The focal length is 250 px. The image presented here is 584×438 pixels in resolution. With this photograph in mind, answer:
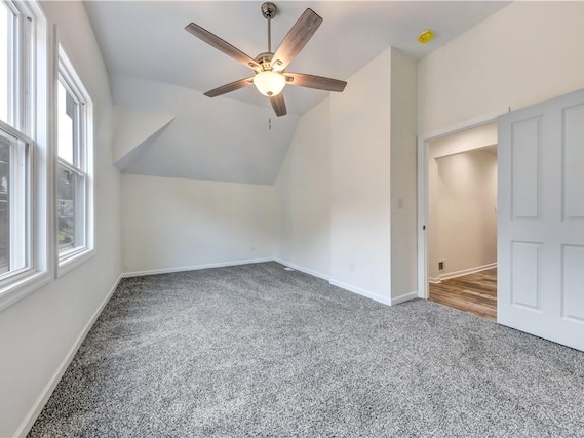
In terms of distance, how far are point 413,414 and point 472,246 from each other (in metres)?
4.07

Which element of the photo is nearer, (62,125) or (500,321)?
(62,125)

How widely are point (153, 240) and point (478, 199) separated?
6064mm

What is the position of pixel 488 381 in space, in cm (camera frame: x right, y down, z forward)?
(124, 102, 155)

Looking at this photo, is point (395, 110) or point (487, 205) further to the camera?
point (487, 205)

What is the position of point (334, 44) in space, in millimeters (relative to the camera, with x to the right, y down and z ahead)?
(463, -1910, 2685)

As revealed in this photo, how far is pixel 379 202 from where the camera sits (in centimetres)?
300

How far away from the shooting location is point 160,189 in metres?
4.66

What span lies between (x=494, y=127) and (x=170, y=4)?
13.3 feet

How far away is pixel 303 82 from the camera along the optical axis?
2.29 meters

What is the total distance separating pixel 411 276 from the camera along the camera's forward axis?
120 inches

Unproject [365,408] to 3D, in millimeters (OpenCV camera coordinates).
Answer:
(405, 1037, 1338)

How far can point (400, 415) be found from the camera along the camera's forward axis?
4.24 feet

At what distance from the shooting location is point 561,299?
77.6 inches

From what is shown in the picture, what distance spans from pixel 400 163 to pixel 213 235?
12.5 feet

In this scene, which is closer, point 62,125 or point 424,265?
point 62,125

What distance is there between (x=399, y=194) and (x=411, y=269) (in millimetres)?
950

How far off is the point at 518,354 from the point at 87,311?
11.8 ft

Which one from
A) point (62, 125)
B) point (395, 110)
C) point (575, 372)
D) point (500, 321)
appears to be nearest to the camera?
point (575, 372)

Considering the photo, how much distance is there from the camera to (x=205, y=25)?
2.39 metres

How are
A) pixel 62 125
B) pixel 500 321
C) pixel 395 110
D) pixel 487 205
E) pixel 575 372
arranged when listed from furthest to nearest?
1. pixel 487 205
2. pixel 395 110
3. pixel 500 321
4. pixel 62 125
5. pixel 575 372

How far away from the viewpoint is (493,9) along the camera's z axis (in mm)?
2297

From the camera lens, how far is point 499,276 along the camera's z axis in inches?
93.0
